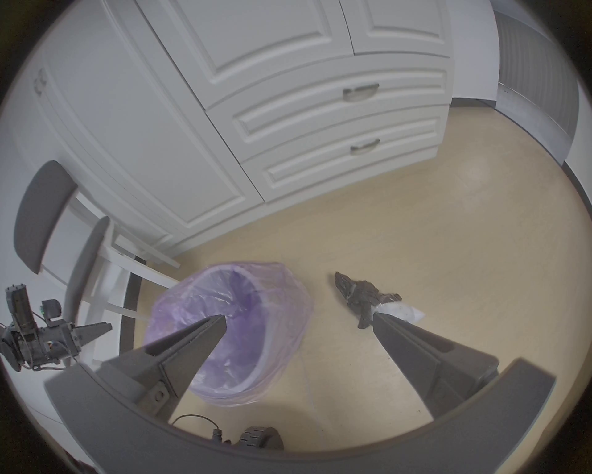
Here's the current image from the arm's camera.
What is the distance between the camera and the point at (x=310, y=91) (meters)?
0.312 m

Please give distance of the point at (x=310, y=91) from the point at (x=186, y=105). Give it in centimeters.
30.9 cm

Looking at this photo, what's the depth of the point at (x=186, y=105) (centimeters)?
26.9 cm

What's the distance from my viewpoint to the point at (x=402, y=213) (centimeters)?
47.4 cm

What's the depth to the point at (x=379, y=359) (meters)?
0.300 m

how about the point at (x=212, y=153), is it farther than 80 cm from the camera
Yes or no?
No

